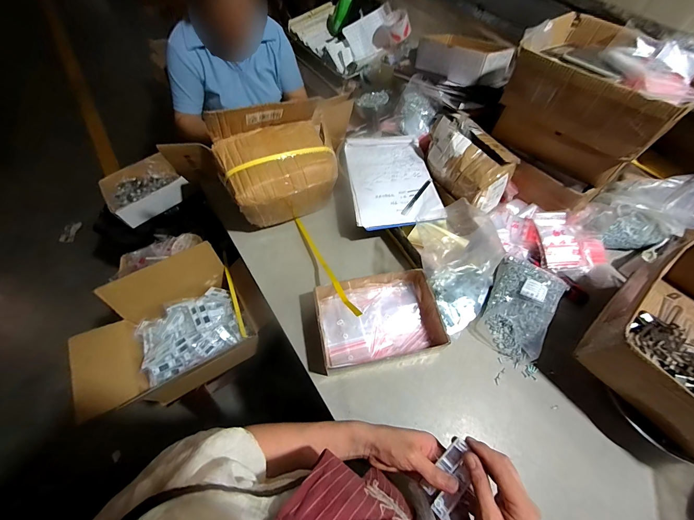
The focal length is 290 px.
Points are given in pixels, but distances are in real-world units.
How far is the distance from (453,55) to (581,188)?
0.530 m

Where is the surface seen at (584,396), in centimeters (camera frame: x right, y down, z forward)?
(45.4, 26.1, 55.9)

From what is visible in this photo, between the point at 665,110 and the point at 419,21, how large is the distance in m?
0.931

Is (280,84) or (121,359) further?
(280,84)

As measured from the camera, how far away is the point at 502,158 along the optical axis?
69.5cm

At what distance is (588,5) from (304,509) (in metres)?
1.122

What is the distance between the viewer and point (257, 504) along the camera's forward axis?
0.830 feet

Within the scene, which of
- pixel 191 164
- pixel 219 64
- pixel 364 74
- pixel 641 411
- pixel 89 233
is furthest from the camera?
pixel 89 233

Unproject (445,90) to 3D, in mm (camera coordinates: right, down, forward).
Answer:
(285, -489, 841)

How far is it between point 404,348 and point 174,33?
44.44 inches

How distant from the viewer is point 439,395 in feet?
1.922

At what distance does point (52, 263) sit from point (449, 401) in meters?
2.020

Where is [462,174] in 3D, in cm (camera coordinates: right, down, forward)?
(27.8, -20.5, 70.4)

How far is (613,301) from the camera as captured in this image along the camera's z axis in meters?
0.571

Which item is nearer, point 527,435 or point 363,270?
point 527,435

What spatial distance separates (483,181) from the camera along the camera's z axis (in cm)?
67.9

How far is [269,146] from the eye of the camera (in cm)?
64.6

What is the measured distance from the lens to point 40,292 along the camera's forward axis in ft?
4.751

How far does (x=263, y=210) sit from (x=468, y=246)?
18.87 inches

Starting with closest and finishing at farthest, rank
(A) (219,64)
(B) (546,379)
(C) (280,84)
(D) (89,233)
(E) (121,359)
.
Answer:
(B) (546,379) → (E) (121,359) → (A) (219,64) → (C) (280,84) → (D) (89,233)

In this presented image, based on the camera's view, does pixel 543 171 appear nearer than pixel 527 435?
No

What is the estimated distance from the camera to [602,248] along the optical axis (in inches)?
29.03

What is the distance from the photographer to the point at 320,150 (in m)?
0.669
